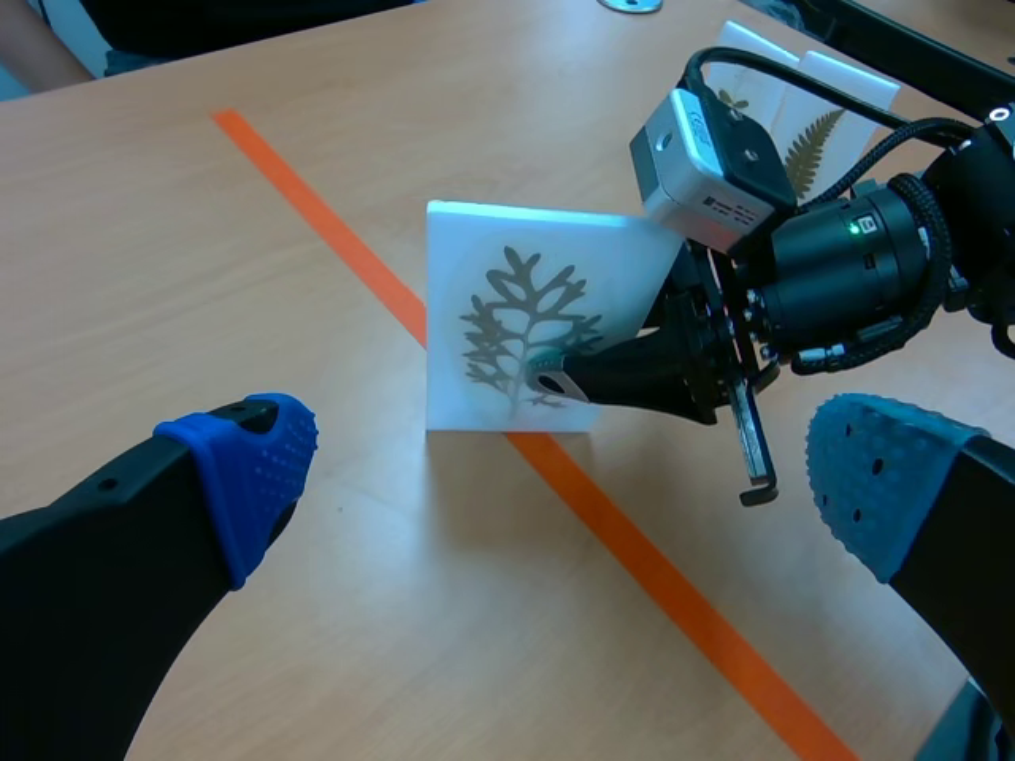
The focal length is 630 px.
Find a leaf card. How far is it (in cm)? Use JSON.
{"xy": [527, 284], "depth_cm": 24.2}
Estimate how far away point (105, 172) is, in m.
0.432
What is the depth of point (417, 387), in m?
0.348
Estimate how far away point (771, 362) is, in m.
0.233
